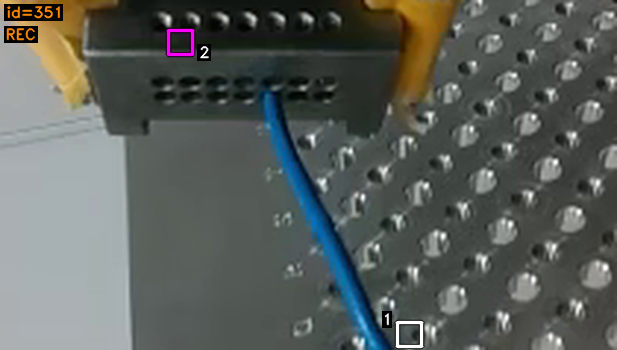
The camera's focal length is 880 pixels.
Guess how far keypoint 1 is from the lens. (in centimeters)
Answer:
24.5 centimetres.
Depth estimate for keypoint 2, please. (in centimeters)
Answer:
11.8 centimetres.
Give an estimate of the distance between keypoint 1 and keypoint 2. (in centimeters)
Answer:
14.8 centimetres.
